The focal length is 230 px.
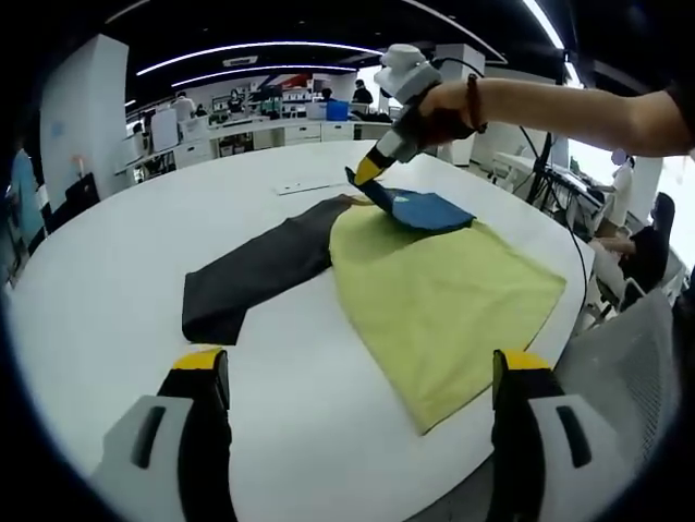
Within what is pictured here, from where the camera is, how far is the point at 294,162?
713mm

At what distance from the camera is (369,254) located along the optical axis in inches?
12.58

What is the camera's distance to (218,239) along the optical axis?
0.35m

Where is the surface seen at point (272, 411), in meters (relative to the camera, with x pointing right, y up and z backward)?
(-0.063, -0.125, -0.154)

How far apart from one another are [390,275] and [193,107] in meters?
4.58

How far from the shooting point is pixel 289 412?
15.6 centimetres

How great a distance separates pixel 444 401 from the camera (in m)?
0.16

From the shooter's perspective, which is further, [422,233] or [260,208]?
[260,208]

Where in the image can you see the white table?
(108, 272)

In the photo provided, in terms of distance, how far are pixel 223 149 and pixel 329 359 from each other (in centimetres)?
489.9

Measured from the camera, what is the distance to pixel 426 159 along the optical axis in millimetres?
858

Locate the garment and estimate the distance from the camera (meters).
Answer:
(436, 294), 0.265 meters

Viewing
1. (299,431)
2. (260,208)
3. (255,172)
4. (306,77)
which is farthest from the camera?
(306,77)

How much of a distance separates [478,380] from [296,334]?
188 millimetres

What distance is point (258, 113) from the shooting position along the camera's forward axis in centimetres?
449.4

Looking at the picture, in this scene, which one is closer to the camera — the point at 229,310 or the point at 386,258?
the point at 229,310

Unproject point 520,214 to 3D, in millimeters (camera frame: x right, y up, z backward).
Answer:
(483, 129, -502)

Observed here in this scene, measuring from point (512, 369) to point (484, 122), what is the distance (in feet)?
0.81

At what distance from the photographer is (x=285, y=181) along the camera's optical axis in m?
0.56
